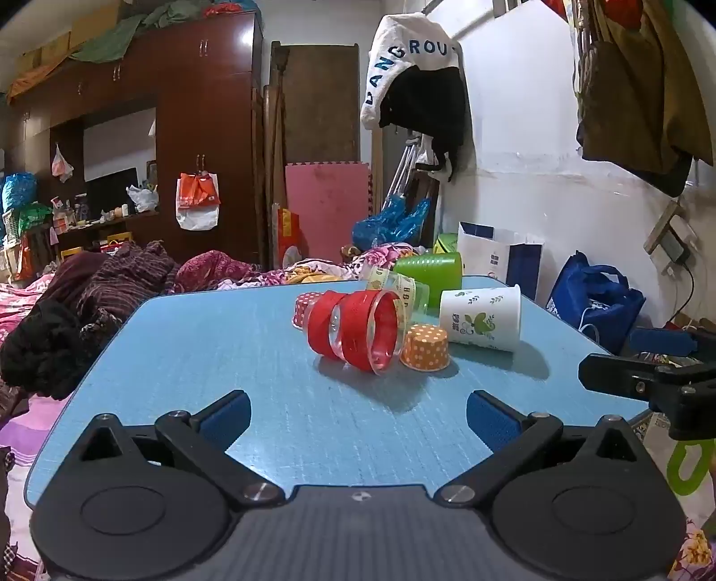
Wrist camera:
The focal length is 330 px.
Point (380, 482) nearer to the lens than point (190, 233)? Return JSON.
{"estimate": true}
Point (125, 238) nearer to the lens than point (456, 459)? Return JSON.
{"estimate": false}
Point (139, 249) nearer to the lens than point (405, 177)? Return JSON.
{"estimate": true}
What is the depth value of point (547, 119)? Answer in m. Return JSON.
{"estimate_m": 0.77}
